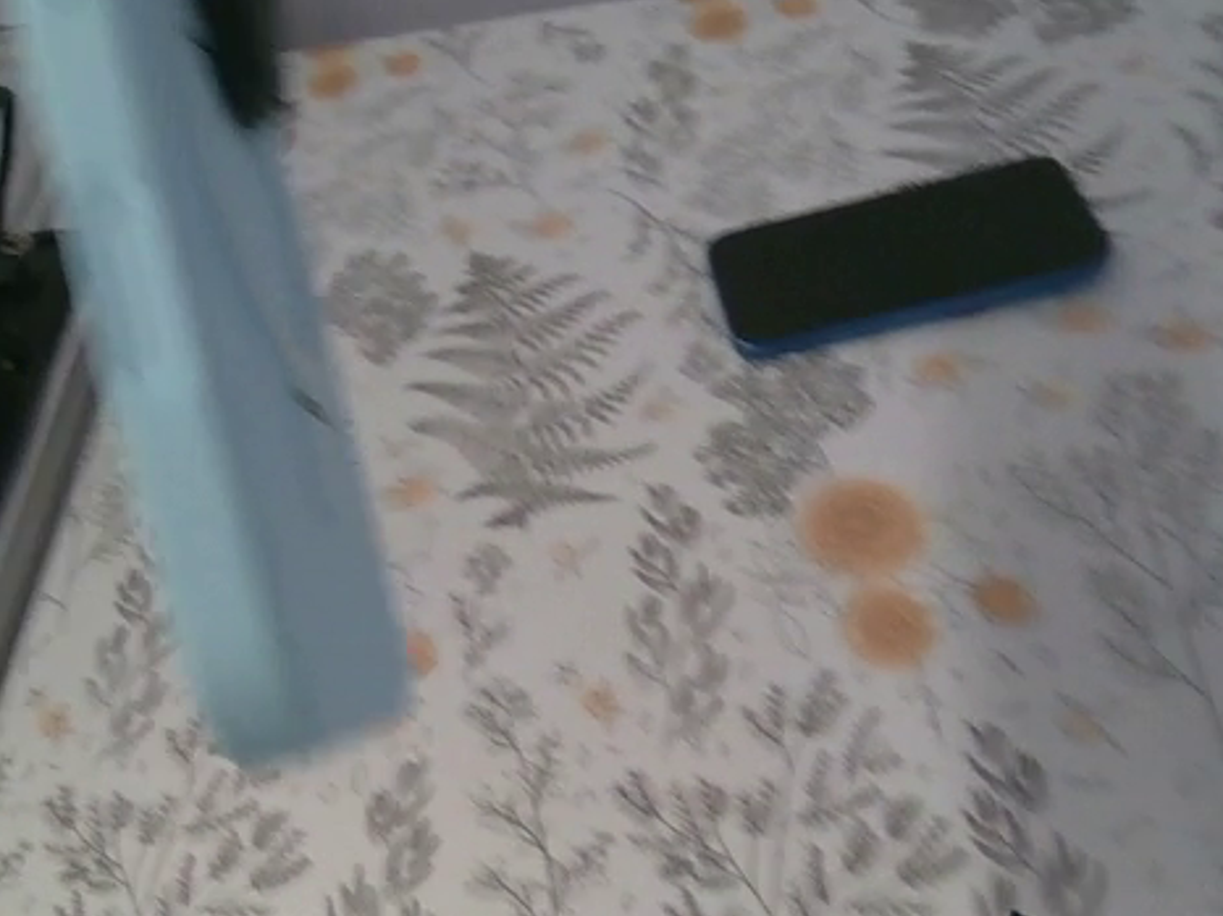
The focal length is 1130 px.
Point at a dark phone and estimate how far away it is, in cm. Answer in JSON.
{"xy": [940, 250], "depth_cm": 44.4}
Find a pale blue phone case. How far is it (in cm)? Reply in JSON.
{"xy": [190, 269], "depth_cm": 11.9}
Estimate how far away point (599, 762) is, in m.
0.37
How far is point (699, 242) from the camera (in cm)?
48.4
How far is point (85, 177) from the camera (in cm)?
11.9
